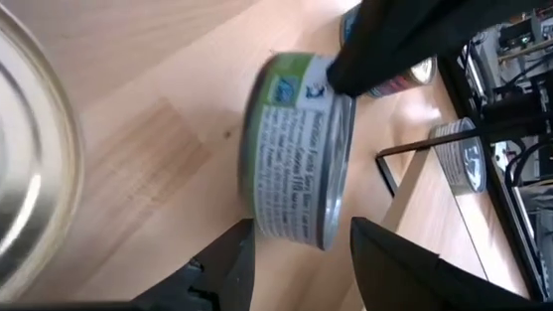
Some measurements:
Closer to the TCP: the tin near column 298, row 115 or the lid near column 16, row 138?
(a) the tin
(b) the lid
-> (a) the tin
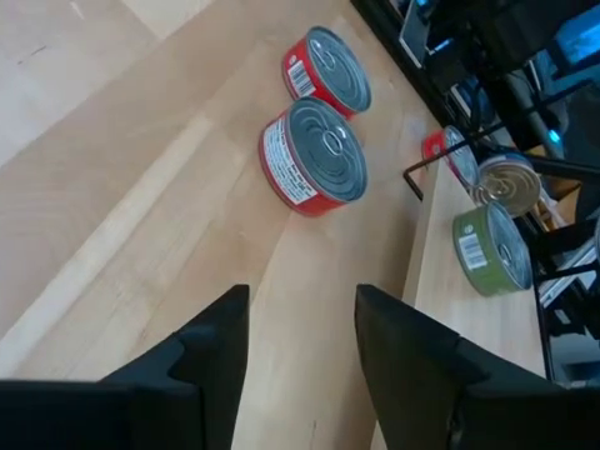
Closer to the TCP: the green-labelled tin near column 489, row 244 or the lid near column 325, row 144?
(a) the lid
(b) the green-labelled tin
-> (a) the lid
